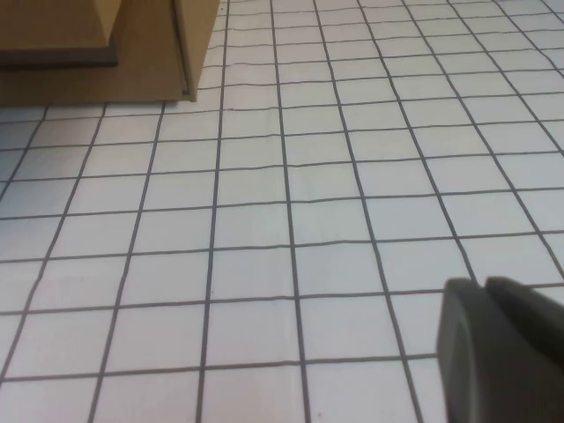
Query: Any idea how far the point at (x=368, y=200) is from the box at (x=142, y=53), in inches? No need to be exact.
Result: Around 8 inches.
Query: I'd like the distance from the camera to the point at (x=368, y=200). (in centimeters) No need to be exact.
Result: About 34 centimeters.
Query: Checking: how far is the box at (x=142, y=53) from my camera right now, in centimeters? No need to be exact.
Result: 41 centimeters.
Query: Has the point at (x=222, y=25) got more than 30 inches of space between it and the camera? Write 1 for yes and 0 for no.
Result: 0
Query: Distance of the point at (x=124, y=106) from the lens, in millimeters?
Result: About 443 millimeters.
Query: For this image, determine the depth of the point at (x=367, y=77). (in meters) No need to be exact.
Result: Maybe 0.47 meters.
